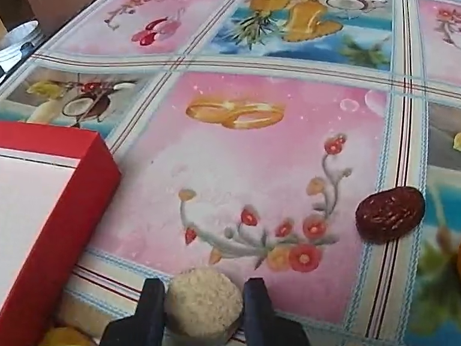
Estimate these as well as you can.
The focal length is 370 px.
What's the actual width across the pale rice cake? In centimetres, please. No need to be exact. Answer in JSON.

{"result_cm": 3}

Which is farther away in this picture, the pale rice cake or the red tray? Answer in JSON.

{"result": "red tray"}

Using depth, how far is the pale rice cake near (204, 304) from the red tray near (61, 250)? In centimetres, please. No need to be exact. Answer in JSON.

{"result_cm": 6}

